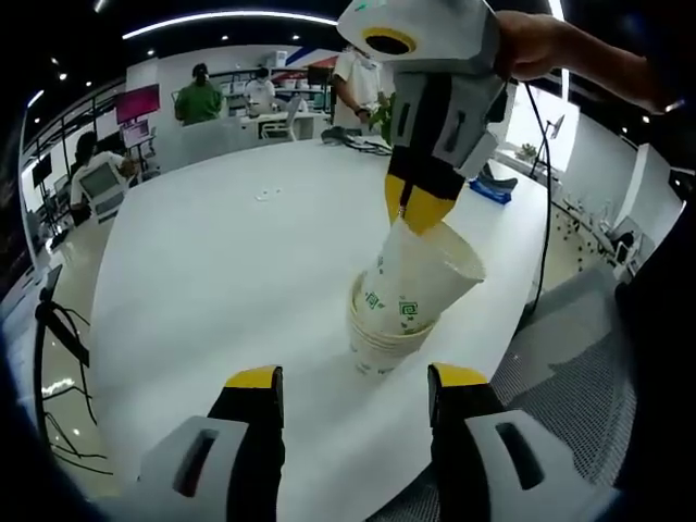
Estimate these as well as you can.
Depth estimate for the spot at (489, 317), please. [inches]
12.1 inches from the camera.
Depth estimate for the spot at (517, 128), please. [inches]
127.7 inches from the camera.
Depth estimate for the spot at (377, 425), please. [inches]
7.4 inches from the camera.
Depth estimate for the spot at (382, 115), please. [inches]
30.2 inches from the camera.
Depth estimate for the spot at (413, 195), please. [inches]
6.1 inches from the camera.
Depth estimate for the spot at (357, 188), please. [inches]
24.4 inches from the camera.
